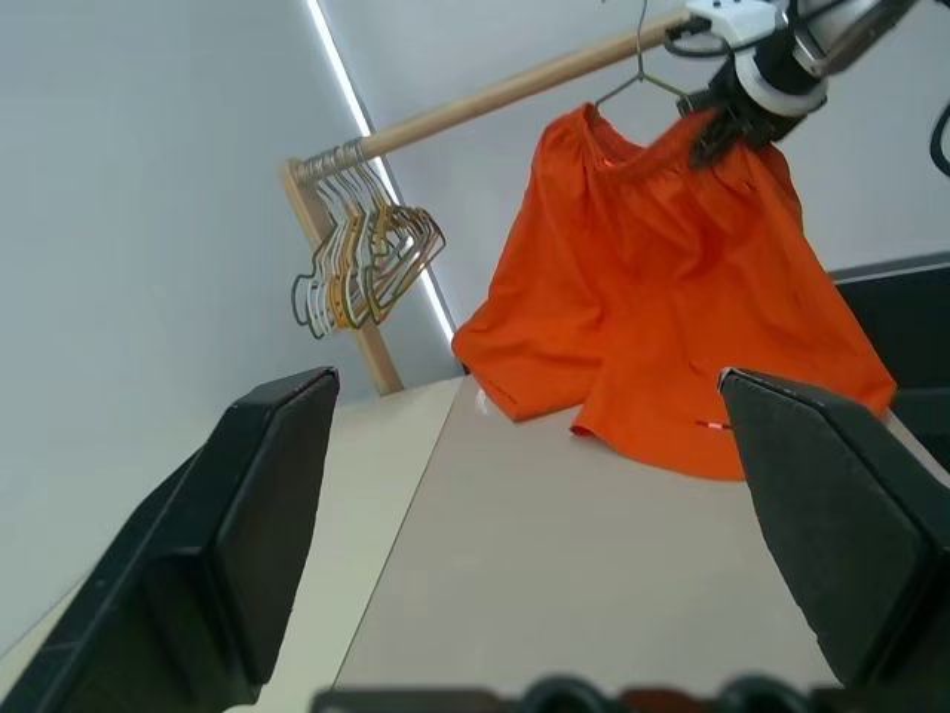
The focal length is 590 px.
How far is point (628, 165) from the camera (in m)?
0.565
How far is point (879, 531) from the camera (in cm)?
6.6
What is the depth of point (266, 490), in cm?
7.1
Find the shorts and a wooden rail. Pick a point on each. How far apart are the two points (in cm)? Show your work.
Shorts: at (652, 297), depth ~ 62.0 cm
Wooden rail: at (490, 97), depth ~ 68.0 cm
Offset across the image ~ 29.3 cm
Depth offset = 68.0 - 62.0 = 6.0 cm
Total distance = sqrt(offset across the image**2 + depth offset**2) = sqrt(29.3**2 + 6.0**2) = 29.9 cm
